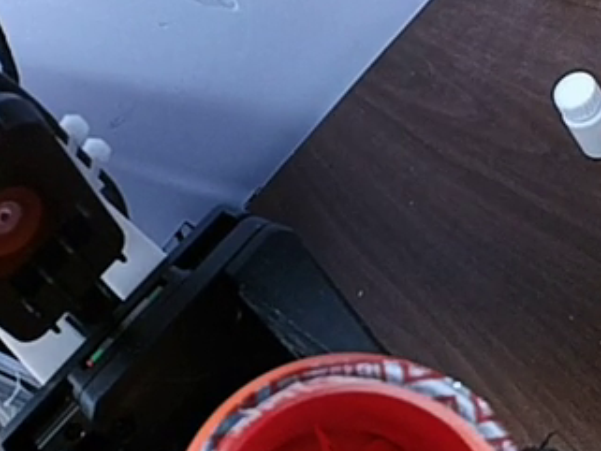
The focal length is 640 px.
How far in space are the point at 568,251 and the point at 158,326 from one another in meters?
0.31

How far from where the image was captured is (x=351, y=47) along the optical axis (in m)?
0.69

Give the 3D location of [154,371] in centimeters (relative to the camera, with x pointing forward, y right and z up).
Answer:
(15.6, -3.7, -3.7)

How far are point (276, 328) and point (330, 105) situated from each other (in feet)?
1.90

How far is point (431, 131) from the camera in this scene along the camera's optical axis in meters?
0.53

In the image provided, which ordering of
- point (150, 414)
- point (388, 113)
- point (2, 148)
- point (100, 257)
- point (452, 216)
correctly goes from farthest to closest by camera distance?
point (388, 113) > point (452, 216) > point (150, 414) > point (100, 257) > point (2, 148)

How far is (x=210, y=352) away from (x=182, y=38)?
0.51 meters

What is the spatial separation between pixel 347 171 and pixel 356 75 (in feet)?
0.59

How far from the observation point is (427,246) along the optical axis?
0.47 meters

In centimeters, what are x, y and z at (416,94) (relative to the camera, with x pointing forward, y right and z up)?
(56.2, 10.5, 11.9)

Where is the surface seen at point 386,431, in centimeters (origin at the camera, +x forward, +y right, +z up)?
(8.3, 1.1, -2.8)

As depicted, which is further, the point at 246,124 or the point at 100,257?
the point at 246,124

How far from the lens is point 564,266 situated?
381 millimetres

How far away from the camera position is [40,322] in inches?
5.08

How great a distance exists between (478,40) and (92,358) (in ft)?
1.58

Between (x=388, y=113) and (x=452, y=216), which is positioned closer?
(x=452, y=216)

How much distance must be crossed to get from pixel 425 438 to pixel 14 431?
0.12 metres

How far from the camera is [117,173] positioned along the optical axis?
651 millimetres

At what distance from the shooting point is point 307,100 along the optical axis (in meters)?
0.70

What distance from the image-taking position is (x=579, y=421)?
32.7 cm

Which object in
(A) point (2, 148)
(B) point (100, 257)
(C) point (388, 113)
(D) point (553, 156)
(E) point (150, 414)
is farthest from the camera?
(C) point (388, 113)

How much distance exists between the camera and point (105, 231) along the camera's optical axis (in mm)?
133
